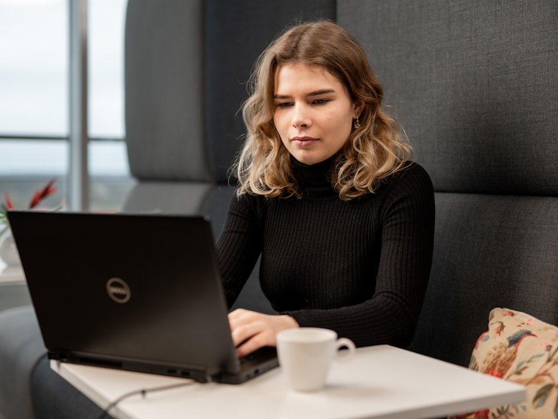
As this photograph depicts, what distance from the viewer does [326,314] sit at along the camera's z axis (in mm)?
1190

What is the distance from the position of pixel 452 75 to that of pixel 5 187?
8.70ft

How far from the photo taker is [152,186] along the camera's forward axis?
123 inches

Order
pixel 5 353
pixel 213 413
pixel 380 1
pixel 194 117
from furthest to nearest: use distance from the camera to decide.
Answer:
pixel 194 117, pixel 5 353, pixel 380 1, pixel 213 413

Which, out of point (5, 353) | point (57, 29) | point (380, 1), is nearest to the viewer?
point (380, 1)

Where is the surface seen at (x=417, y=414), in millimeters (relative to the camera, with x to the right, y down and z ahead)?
(164, 242, 855)

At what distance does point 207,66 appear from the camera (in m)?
2.77

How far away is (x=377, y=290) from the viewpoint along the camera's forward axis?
132 centimetres

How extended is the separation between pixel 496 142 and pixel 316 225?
423mm

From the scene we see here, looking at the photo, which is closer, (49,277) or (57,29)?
(49,277)

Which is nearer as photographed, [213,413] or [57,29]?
[213,413]

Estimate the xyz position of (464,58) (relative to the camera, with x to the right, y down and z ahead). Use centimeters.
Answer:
(41, -34, 161)

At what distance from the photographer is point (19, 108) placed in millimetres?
3609

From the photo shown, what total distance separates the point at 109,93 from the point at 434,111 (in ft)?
7.96

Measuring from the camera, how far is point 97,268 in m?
1.02

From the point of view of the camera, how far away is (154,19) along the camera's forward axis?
3.04m

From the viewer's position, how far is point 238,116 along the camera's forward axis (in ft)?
8.49

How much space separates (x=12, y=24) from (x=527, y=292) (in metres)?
2.99

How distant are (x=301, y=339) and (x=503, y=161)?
0.80 m

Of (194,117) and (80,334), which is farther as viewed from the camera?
(194,117)

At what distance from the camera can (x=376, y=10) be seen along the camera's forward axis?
188cm

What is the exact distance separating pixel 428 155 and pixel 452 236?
0.72 ft

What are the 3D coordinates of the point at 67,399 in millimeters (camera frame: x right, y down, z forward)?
(-525, 472, 1796)
